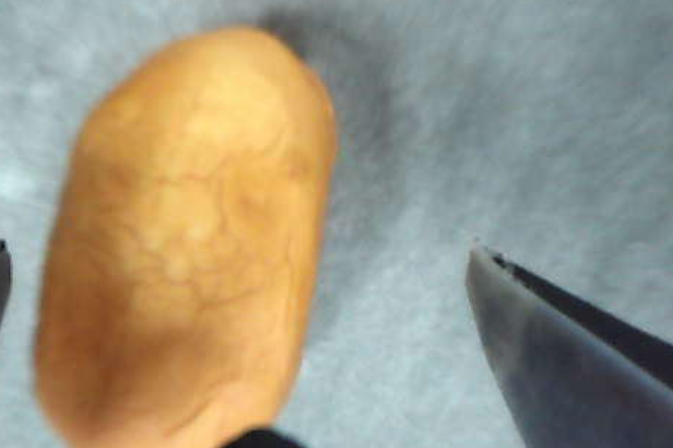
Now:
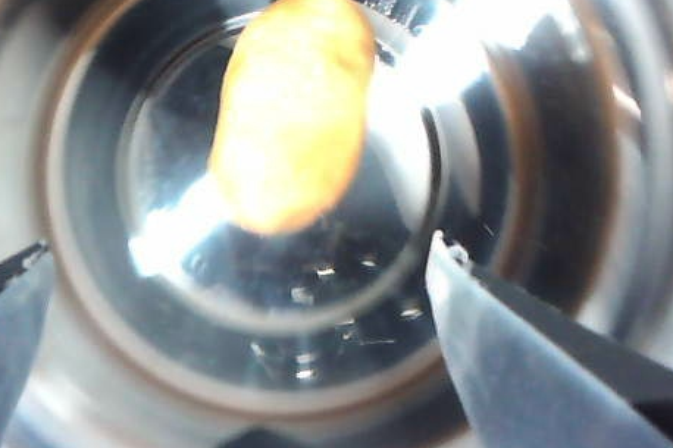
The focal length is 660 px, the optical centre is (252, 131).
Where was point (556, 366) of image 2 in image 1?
on the gripper
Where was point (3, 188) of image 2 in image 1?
out of view
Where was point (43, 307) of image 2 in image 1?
on the gripper
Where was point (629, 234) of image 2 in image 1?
out of view
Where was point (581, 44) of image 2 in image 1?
out of view
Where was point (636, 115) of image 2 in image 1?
out of view
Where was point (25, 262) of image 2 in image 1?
on the gripper
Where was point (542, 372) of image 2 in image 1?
on the gripper
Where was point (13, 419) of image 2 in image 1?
on the gripper
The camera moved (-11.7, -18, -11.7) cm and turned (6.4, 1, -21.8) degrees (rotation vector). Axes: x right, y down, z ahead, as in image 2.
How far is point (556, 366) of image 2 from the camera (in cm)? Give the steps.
Same point in image 1: it moves with the camera, so can't triangulate
Depth ≈ 8.5 cm
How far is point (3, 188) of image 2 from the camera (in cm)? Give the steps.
Same point in image 1: out of view, so can't triangulate
Depth ≈ 22.2 cm
